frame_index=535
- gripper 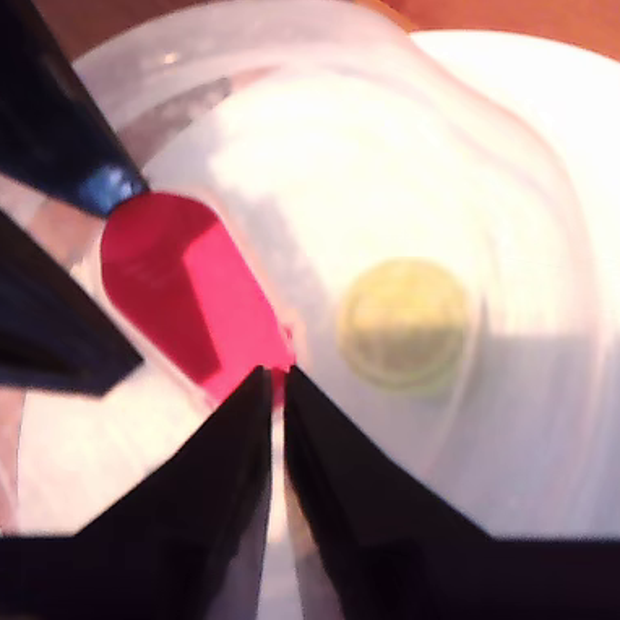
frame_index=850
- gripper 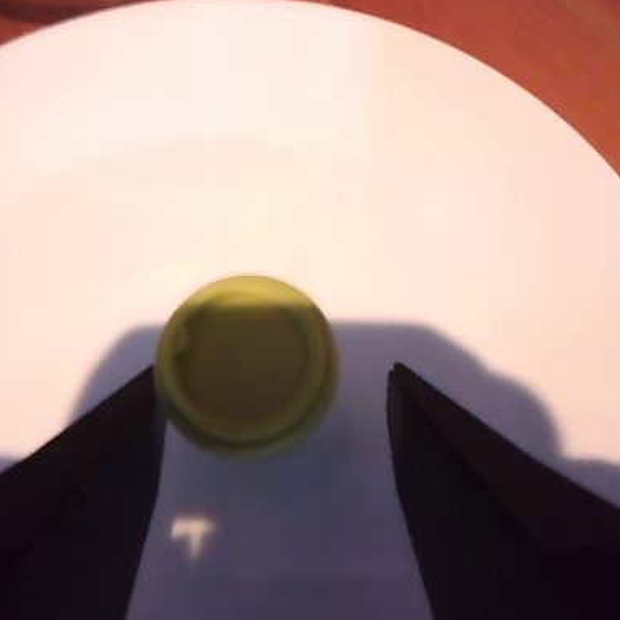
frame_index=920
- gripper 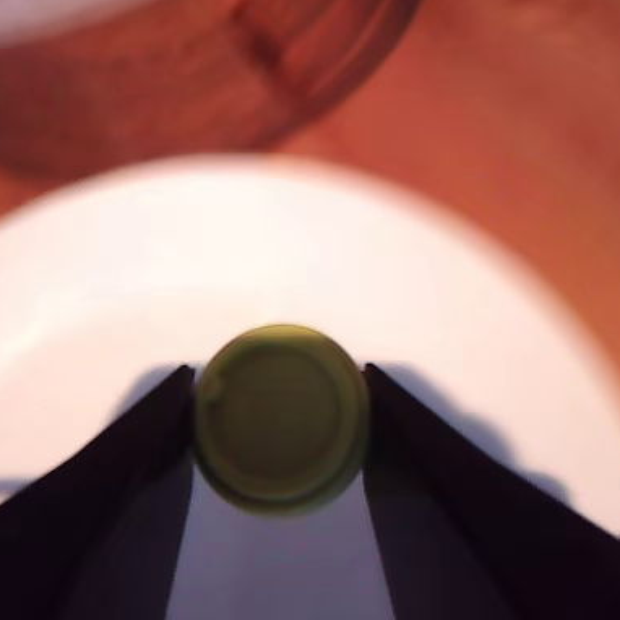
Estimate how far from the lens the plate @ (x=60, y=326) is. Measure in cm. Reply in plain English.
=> 19.2 cm.
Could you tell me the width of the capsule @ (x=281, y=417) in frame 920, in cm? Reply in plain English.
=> 2.8 cm wide.
